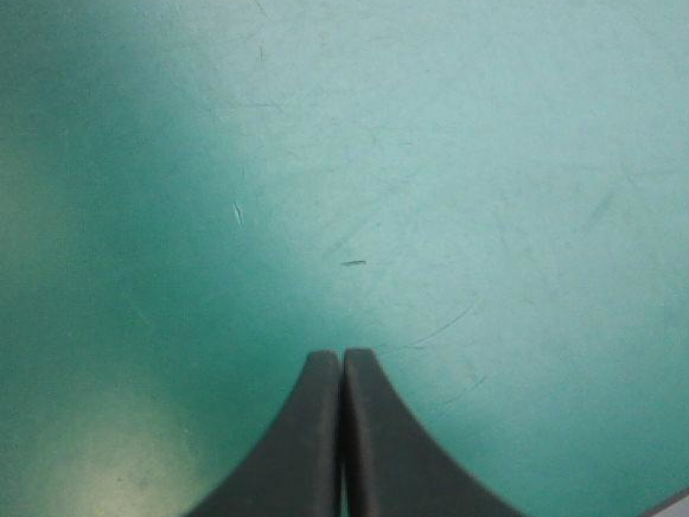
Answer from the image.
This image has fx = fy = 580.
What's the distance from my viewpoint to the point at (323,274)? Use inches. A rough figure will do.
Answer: Roughly 9 inches from the viewpoint.
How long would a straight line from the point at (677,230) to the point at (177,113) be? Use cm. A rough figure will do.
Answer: Just about 21 centimetres.
